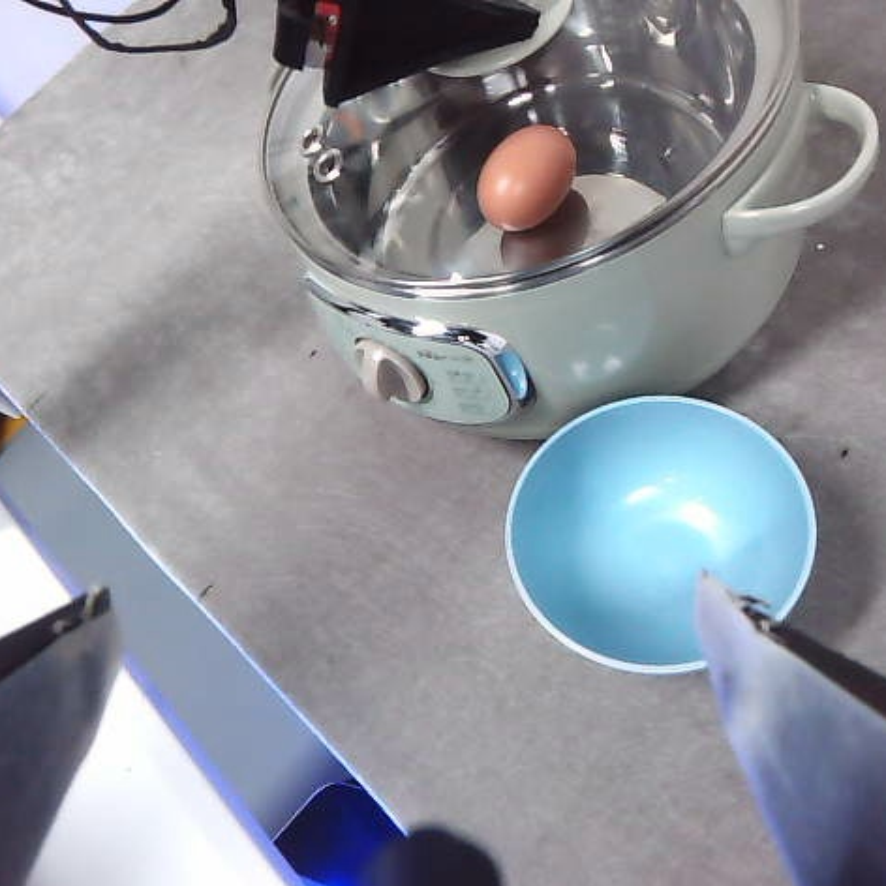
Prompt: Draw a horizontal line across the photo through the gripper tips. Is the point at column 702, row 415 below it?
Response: No.

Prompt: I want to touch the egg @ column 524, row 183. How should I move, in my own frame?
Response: I'd say 5.3 cm to the right, 4.4 cm up and 31.4 cm forward.

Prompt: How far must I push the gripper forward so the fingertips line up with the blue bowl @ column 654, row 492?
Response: 24.4 cm along the approach axis.

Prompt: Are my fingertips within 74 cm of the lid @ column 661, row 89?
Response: yes

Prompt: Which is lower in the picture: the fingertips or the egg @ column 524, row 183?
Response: In the picture, the fingertips appear lower than the egg @ column 524, row 183.

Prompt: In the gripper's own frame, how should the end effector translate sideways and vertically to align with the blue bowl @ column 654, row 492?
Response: To center the blue bowl @ column 654, row 492 on the tool axis, the gripper moves 11.1 cm to the right and 8.9 cm down.

